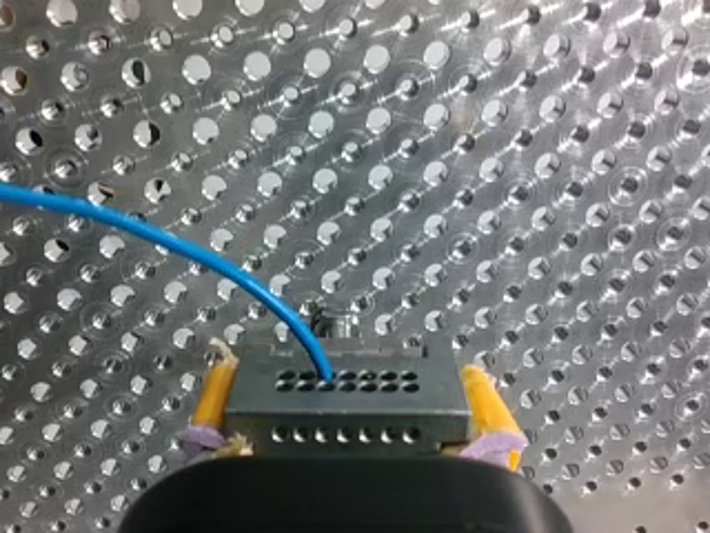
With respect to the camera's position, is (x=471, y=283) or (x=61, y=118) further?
(x=471, y=283)

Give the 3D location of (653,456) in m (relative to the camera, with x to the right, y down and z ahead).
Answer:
(0.134, 0.085, 0.302)

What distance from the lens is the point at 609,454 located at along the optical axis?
11.80 inches

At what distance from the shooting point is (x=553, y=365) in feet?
0.92

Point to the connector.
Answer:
(345,389)

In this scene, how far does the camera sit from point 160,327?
0.26 metres

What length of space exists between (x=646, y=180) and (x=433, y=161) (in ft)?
0.26

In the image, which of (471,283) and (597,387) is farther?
(597,387)

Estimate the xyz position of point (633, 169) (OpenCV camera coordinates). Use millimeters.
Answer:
(102, -35, 249)

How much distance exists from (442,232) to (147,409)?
0.14m

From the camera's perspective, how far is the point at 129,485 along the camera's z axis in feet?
0.95

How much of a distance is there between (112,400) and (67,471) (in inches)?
1.75

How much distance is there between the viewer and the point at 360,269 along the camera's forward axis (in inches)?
10.12

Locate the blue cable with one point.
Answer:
(89, 212)

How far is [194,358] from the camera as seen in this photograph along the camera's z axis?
10.53 inches

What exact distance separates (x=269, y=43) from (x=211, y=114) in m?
0.03

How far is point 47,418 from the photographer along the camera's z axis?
0.27m

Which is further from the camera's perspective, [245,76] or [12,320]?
[12,320]

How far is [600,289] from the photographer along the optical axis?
267 millimetres
